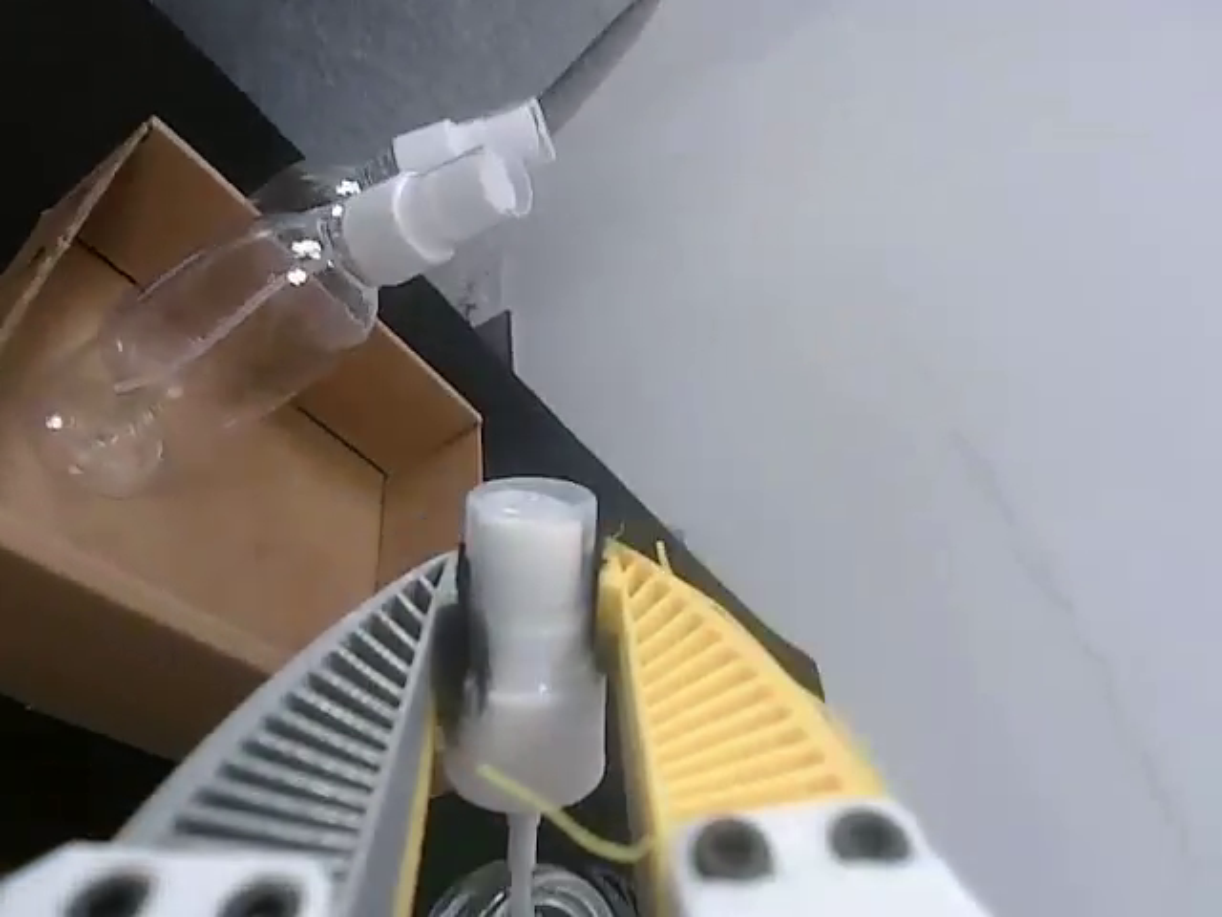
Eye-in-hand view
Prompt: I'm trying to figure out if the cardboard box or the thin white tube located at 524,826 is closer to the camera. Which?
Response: The thin white tube

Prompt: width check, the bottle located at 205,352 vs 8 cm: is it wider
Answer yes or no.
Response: No

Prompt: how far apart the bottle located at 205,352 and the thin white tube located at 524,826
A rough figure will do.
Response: ~18 cm

